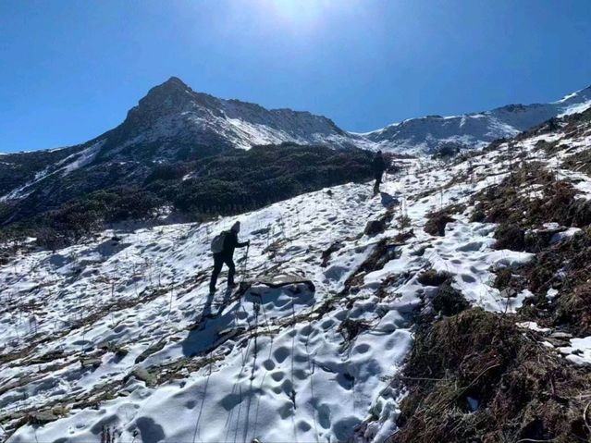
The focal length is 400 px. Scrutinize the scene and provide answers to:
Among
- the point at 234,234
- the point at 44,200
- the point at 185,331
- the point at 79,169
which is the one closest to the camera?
the point at 185,331

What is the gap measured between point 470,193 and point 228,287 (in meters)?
8.12

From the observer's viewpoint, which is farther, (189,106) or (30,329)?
(189,106)

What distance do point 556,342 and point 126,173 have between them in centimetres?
4642

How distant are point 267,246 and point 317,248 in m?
2.52

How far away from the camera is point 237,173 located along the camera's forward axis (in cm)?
3215

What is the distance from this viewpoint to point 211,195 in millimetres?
25057

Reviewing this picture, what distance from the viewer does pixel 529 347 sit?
4155 millimetres

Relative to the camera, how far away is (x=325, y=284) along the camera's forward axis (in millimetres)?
8829

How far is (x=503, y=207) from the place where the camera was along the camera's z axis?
9068mm

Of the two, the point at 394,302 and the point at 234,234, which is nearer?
the point at 394,302

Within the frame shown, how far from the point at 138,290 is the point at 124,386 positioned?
270 inches

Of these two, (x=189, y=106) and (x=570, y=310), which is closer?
(x=570, y=310)

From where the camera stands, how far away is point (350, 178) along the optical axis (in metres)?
26.5

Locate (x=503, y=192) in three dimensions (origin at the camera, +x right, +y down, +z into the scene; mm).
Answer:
(5326, -734, 10303)

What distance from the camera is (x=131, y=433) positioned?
4.78m

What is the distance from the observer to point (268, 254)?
12.5m

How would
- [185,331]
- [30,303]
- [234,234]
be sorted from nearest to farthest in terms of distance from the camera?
[185,331] → [234,234] → [30,303]

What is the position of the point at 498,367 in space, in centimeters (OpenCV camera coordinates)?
(209, 150, 414)

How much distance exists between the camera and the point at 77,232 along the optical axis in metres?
19.9

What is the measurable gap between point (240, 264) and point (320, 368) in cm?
681

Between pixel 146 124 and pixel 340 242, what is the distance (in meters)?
67.2

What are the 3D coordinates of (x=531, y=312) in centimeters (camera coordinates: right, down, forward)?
(302, 116, 516)
